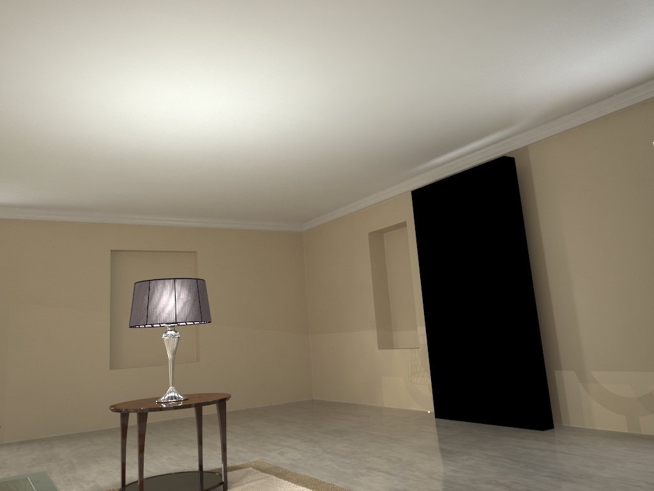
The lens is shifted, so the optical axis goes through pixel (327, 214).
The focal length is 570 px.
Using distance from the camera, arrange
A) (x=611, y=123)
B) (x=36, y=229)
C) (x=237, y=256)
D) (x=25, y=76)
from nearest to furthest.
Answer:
(x=25, y=76), (x=611, y=123), (x=36, y=229), (x=237, y=256)

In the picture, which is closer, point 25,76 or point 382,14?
point 382,14

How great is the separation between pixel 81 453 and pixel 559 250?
422 cm

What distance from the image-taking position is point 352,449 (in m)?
4.03

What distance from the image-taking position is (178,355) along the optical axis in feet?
22.3

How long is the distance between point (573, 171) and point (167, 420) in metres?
4.95

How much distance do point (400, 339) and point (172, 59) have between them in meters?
4.31

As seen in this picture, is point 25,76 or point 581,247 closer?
point 25,76

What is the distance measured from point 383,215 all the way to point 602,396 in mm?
2966

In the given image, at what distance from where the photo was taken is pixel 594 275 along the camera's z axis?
165 inches

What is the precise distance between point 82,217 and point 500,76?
15.8 ft

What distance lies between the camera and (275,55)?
3193 mm

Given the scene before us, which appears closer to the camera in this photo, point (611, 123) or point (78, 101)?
point (78, 101)

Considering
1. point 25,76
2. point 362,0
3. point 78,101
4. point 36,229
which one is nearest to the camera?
point 362,0

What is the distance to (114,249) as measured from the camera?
21.4ft

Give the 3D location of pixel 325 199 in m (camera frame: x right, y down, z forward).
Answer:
(-0.02, -0.19, 6.62)

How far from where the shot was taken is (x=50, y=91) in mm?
3433

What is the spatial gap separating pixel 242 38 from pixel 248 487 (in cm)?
245

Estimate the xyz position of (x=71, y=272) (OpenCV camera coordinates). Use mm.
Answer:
(-2806, 632, 6219)

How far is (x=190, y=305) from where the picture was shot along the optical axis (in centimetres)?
322

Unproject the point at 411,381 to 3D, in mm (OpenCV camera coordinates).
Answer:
(876, 1726, 5856)

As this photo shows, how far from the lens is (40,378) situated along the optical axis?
5845mm

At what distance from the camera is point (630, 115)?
4.03 meters
